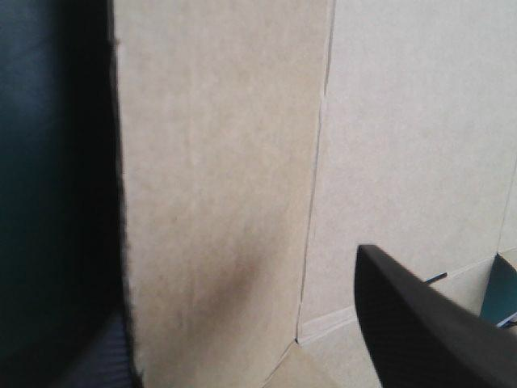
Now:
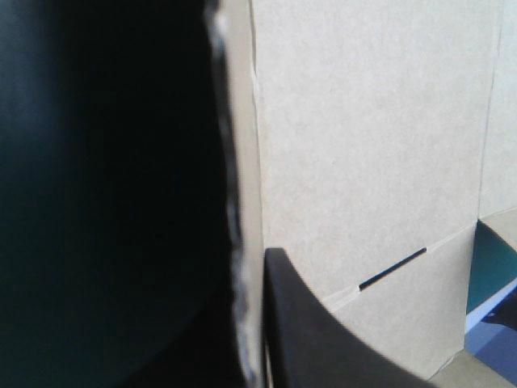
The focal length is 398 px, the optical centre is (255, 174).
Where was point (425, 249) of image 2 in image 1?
[446, 274]
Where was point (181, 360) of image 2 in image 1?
on the gripper
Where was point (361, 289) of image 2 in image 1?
hidden
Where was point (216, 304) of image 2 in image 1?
on the gripper
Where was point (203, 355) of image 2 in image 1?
on the gripper
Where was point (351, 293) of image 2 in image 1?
hidden
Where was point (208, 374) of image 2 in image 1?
on the gripper
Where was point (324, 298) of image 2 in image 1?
[351, 309]
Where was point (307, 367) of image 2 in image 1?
on the gripper
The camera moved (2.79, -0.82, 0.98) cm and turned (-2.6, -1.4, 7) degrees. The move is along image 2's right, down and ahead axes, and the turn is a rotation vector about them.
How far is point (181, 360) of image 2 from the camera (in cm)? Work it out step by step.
Match in image 1: it moves with the camera, so can't triangulate
Estimated depth ≈ 6.5 cm
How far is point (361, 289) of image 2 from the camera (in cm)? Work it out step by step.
Match in image 1: hidden, so can't triangulate
Estimated depth ≈ 21.5 cm
